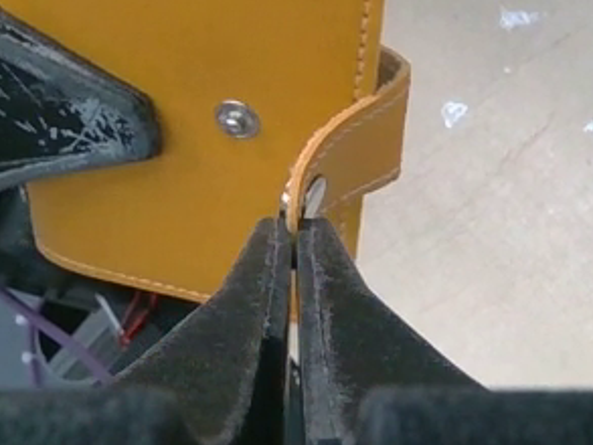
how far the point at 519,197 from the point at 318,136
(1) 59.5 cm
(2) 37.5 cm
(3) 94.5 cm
2
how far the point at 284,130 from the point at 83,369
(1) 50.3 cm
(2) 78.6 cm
1
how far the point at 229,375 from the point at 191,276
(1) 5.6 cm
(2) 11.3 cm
2
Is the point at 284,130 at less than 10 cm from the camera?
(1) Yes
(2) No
2
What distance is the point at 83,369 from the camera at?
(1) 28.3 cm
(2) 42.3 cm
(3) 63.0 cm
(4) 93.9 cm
3
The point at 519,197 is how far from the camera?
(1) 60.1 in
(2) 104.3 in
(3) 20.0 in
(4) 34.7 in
3
